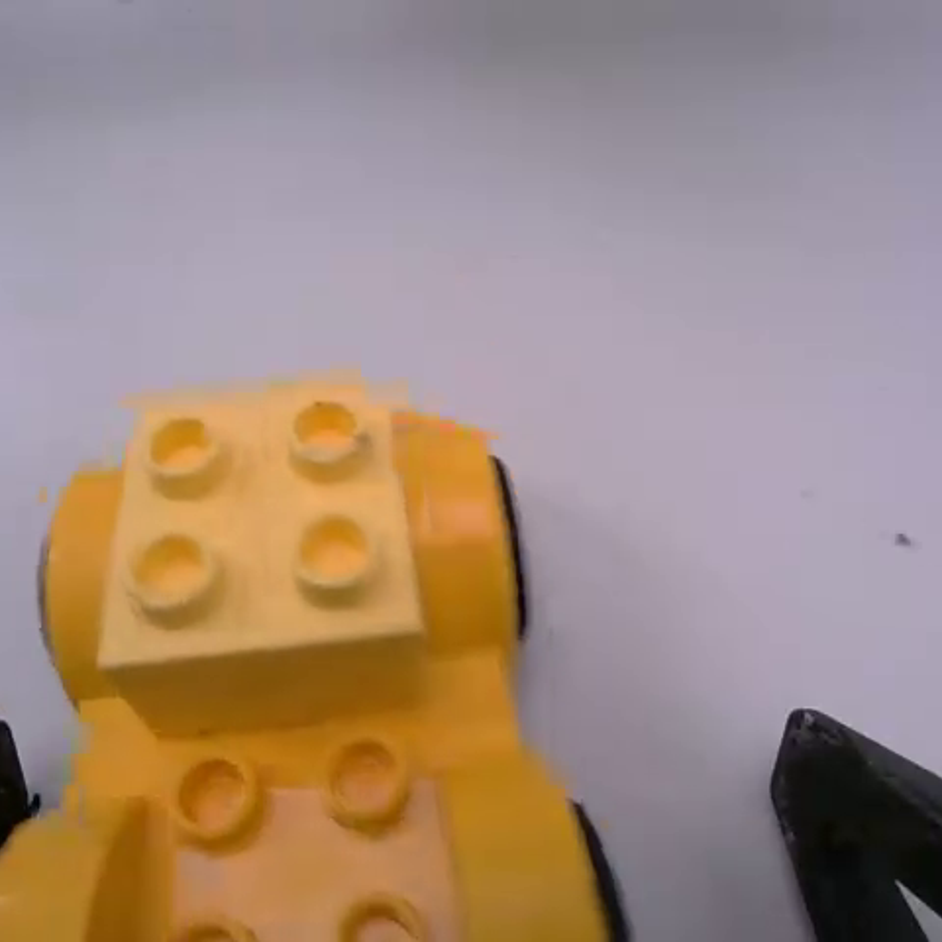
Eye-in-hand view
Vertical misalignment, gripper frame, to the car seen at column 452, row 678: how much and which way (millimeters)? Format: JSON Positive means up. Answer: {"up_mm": 15}
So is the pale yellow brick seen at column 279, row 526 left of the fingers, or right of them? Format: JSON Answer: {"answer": "left"}
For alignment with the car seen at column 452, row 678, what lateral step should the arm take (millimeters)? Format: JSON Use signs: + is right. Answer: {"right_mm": 6}
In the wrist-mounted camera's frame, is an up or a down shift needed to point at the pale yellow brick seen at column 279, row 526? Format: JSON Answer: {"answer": "up"}
